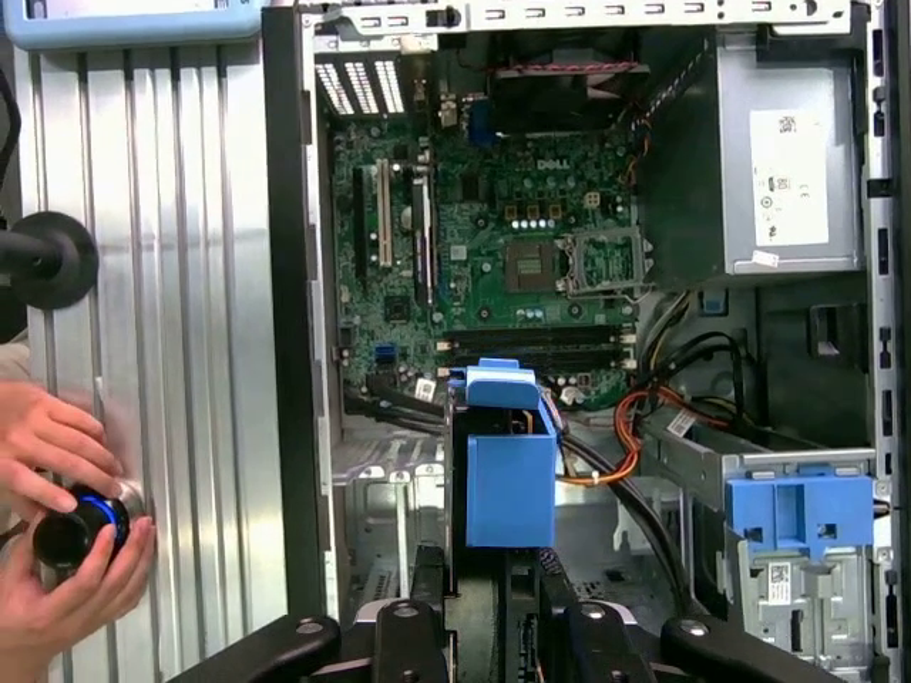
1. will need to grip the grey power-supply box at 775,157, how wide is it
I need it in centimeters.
14.9 centimeters
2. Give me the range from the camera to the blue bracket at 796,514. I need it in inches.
12.6 inches
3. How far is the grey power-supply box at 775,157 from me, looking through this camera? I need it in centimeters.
32.4 centimeters
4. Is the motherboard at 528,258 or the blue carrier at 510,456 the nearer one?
the blue carrier
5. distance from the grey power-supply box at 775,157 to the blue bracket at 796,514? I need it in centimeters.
20.7 centimeters
